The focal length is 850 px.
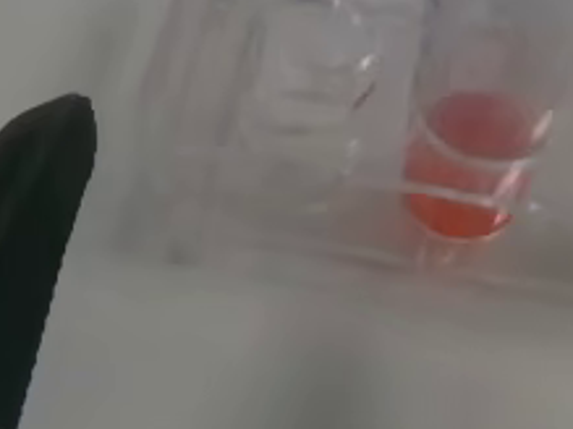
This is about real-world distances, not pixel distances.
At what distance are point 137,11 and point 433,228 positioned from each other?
107mm

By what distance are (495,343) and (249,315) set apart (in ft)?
0.20

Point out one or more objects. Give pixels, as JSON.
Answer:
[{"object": "clear rack", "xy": [265, 108]}]

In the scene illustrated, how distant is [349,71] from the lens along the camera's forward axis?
228mm

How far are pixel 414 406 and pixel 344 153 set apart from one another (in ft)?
0.22

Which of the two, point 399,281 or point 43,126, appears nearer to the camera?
point 43,126

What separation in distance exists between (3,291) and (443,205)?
0.431ft

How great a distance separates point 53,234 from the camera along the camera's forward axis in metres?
0.11

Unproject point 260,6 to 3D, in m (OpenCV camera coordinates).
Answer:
(-0.007, -0.061, 0.248)

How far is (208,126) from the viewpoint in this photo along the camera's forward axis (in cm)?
23.2

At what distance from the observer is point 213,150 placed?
9.03 inches

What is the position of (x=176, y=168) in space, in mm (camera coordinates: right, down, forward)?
(-29, -12, 228)

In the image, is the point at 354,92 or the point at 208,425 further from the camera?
the point at 354,92

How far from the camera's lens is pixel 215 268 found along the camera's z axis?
216 millimetres

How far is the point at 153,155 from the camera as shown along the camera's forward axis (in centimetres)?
22.9

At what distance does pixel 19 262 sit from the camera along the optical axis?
0.10 meters

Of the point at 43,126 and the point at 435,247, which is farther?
the point at 435,247

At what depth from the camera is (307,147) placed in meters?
0.22
